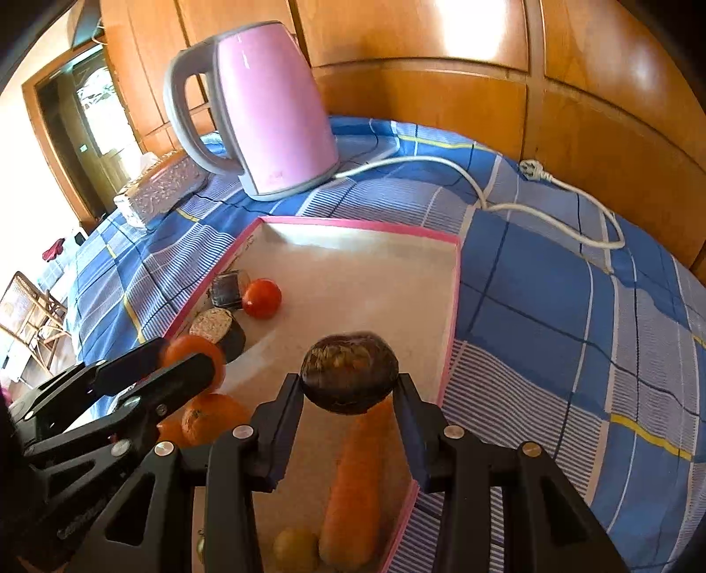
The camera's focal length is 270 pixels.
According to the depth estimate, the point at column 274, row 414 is 0.087 meters from the camera.
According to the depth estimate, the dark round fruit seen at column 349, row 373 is 0.106 meters from the camera.
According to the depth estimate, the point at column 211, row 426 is 0.124 meters from the camera.
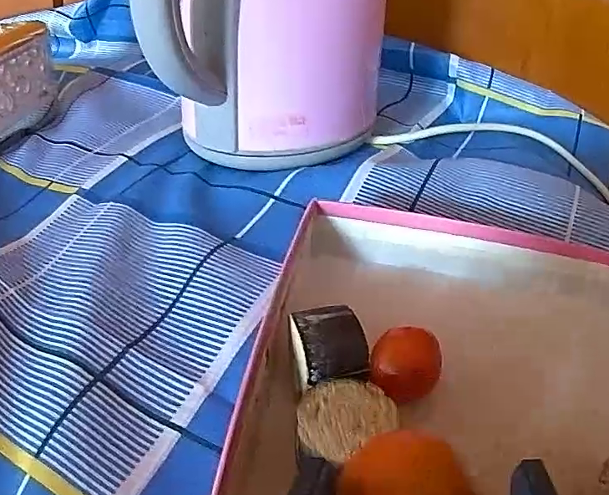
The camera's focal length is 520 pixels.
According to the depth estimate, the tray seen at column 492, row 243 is 0.242 meters from the camera.
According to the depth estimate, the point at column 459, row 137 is 0.382 meters from the camera.
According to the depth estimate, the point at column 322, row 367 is 0.171 meters from the camera.
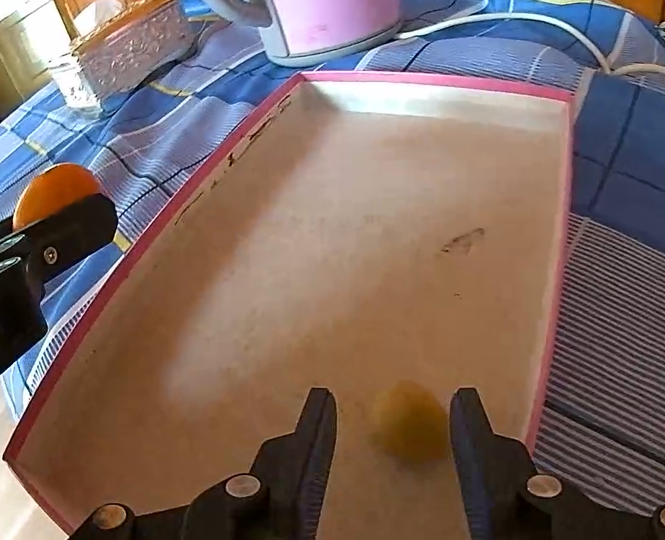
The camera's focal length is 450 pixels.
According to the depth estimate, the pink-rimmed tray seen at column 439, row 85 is 0.261 meters from the camera.
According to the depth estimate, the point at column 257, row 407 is 0.172 meters from the camera.
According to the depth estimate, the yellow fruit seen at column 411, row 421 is 0.133 meters from the camera.
